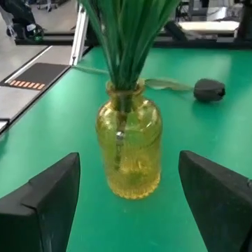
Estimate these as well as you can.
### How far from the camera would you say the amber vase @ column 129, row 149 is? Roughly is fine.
19 centimetres.

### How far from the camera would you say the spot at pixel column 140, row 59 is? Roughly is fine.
15 centimetres.

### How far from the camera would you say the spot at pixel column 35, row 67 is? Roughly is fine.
241 centimetres.

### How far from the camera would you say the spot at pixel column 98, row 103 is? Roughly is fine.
40 centimetres.

